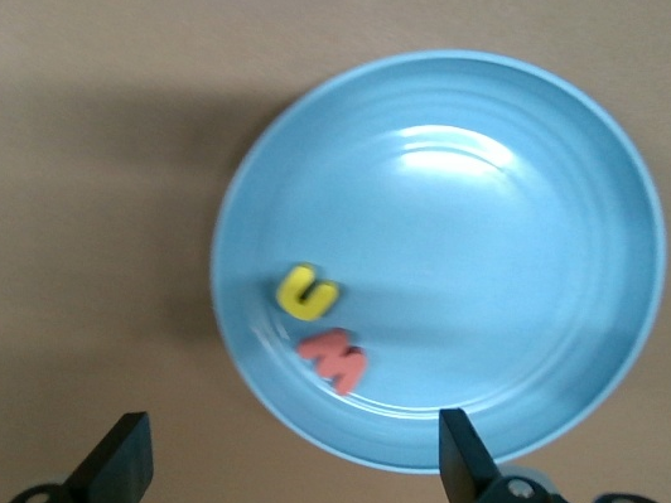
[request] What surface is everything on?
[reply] A plain tan-brown surface
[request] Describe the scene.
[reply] A round blue plate sits on a plain brown surface, with a yellow U-shaped letter and a red zigzag letter resting on it. Dark gripper fingers show along the bottom edge, and the plate casts a shadow to its left.
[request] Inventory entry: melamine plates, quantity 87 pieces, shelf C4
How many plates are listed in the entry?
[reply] The entry lists 87 pieces.
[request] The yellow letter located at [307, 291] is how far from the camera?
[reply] 23.6 cm
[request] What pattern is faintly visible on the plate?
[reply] Faint concentric rings
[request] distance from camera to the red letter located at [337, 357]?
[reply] 24.2 cm
